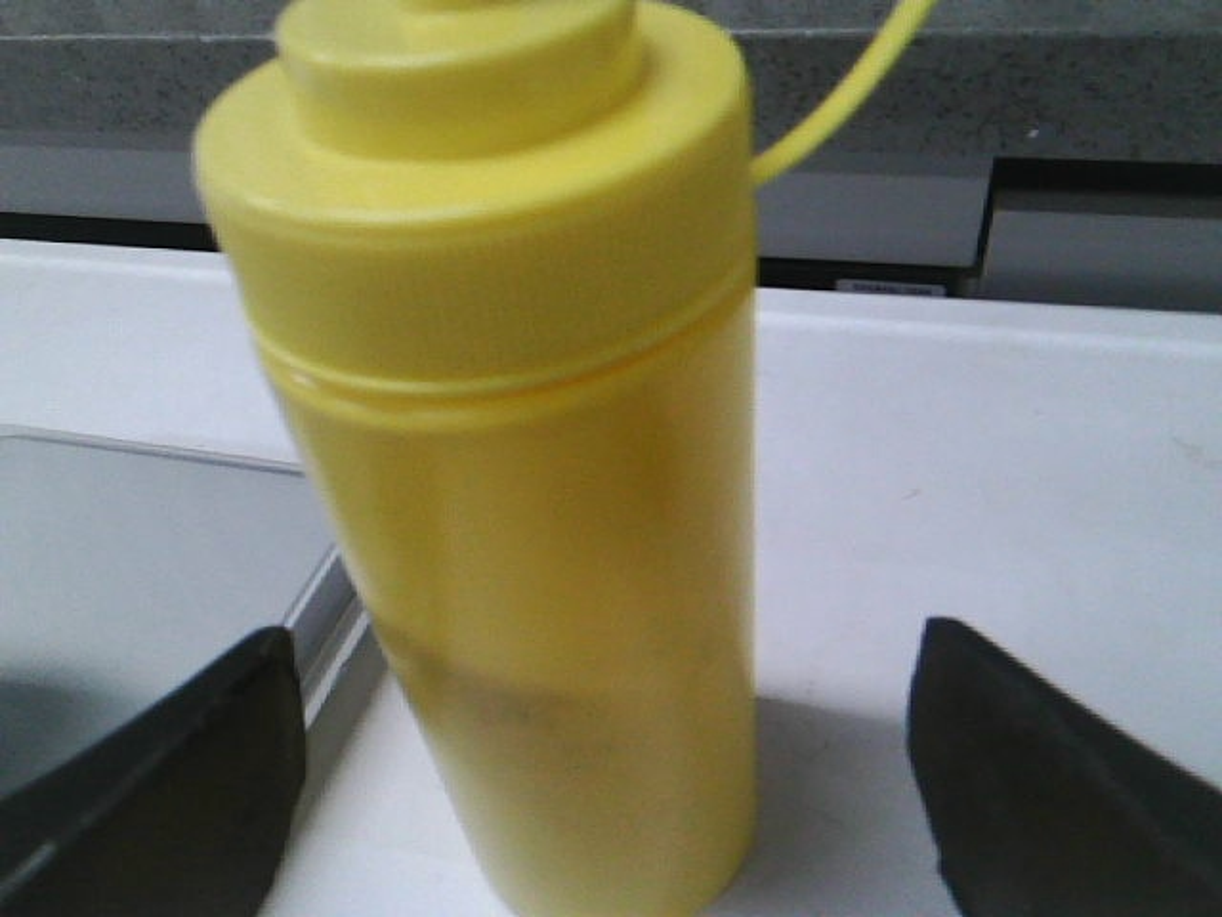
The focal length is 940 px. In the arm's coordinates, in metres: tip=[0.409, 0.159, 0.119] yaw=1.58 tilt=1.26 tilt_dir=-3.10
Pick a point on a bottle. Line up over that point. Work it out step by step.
Bottle: pixel (518, 383)
Going straight down, the gripper lands: below the picture
Gap right in the picture ≈ -0.006 m
Gap up in the picture ≈ 0.006 m
Picture right, in the arm's axes = (cos(yaw), sin(yaw)) = (cos(1.58), sin(1.58)) = (-0.009, 1.000)
Picture up, in the arm's axes = (-sin(yaw), cos(yaw)) = (-1.000, -0.009)
Move = gap right · picture right + gap up · picture up = -0.006 · (-0.009, 1.000) + 0.006 · (-1.000, -0.009) = (-0.006, -0.006) m
Target = tip + move = (0.409, 0.159) + (-0.006, -0.006) = (0.403, 0.153) m
Length of the move = √((-0.006)² + (-0.006)²) = 0.008 m
Lined up before the move (within 0.02 m)? 0.008 < 0.02, so yes
